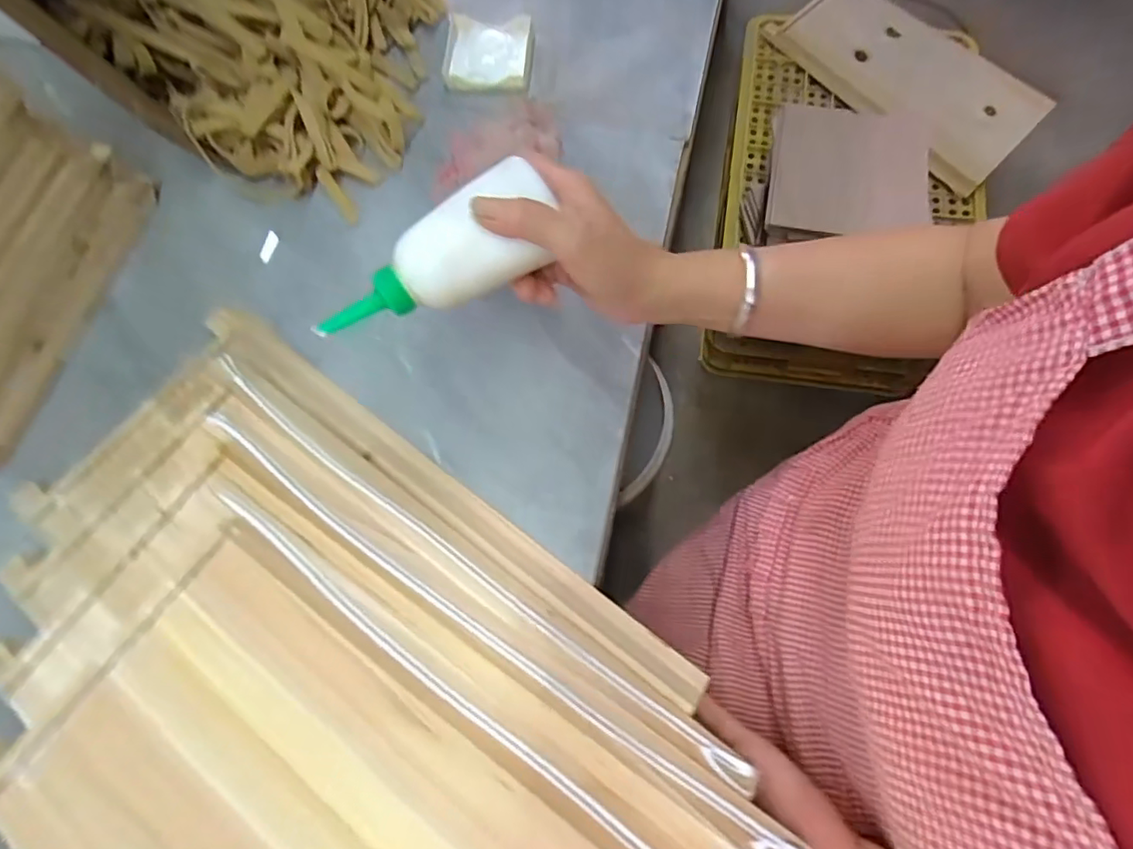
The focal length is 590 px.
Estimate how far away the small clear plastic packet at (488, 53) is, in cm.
54.7
